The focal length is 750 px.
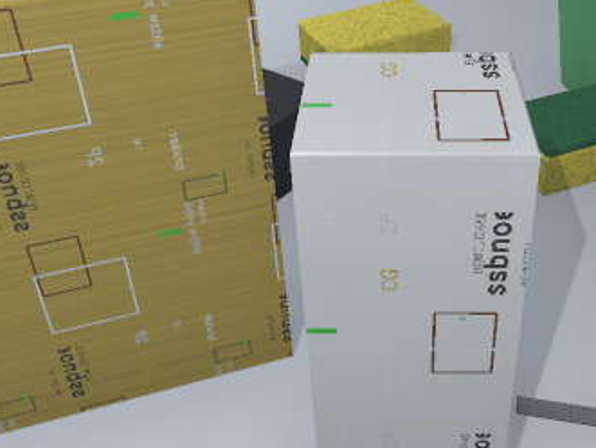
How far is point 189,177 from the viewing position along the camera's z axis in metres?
0.32

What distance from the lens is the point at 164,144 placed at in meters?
0.31

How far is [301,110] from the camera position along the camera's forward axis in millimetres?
247

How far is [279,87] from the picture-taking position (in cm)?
51.0

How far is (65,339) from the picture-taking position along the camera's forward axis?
36.0 cm

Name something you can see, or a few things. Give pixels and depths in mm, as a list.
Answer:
- box [413, 268]: 253 mm
- sponge [580, 135]: 475 mm

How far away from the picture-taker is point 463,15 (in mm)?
717

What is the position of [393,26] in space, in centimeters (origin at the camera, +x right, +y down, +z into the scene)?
(8.0, -16.7, 61.9)

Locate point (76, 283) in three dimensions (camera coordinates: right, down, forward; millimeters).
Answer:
(-95, 24, 342)

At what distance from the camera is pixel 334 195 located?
236 millimetres

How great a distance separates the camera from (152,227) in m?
0.33
